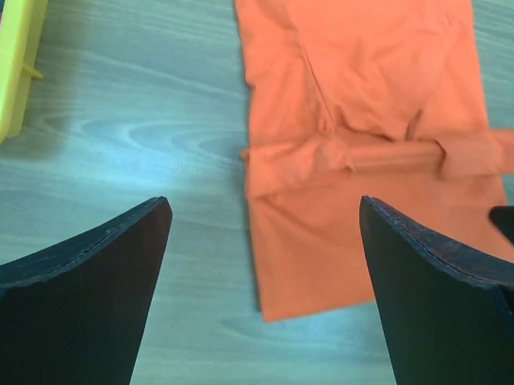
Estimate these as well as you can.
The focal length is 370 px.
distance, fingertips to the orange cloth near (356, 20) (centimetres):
25.7
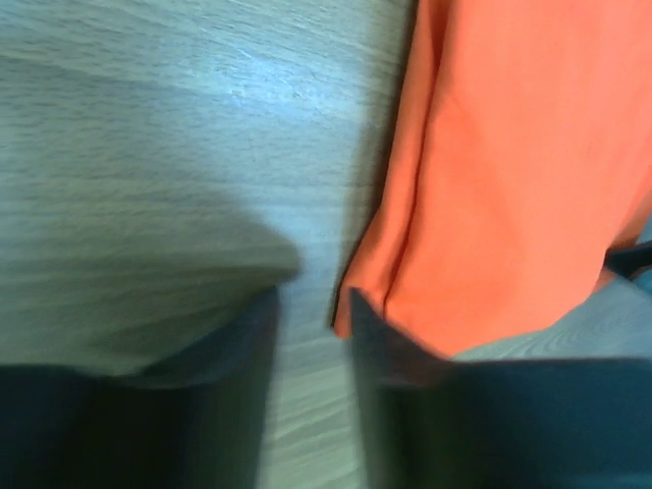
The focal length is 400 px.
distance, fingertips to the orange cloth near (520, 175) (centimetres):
10.6
